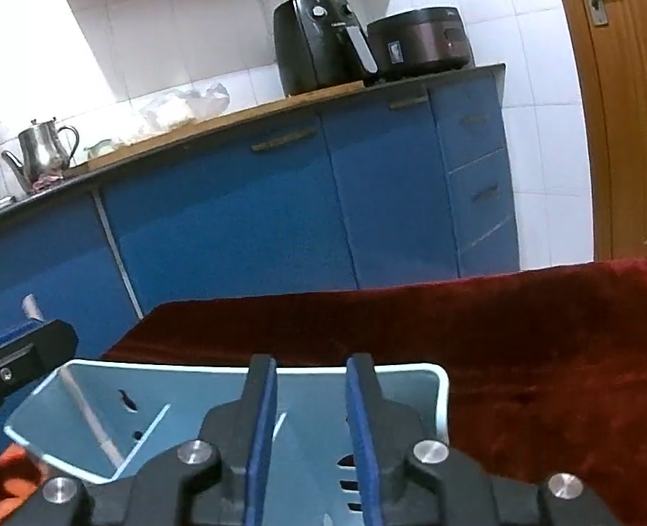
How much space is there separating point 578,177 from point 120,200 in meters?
1.276

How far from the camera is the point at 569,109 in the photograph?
115.7 centimetres

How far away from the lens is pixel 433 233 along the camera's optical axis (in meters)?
1.164

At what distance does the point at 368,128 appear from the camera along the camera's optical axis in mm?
962

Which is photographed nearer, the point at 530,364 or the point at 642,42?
the point at 530,364

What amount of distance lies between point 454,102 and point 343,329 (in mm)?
969

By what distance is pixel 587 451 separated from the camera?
0.650ft

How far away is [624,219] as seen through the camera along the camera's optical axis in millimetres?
1153

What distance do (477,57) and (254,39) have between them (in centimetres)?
72.7

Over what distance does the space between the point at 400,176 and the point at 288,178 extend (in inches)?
12.84

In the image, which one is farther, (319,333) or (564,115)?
(564,115)

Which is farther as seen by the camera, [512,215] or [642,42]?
[512,215]

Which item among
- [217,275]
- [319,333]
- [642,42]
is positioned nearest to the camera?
[319,333]

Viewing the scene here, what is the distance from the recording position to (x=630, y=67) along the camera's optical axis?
3.117ft

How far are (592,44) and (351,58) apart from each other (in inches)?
27.96

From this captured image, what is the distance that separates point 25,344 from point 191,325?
332 millimetres

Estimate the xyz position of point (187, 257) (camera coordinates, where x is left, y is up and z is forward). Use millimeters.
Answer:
(231, 9, 741)

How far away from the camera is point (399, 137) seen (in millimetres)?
1030

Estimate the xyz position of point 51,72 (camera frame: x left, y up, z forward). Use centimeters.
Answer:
(70.0, 49.2, 92.8)

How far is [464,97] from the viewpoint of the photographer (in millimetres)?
1182

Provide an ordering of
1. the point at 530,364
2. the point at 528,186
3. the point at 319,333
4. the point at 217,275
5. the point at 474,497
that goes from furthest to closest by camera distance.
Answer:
the point at 528,186 > the point at 217,275 > the point at 319,333 > the point at 530,364 > the point at 474,497

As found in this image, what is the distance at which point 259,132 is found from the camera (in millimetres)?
790

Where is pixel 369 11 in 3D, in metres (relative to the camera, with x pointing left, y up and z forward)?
(-0.184, 0.963, 1.526)
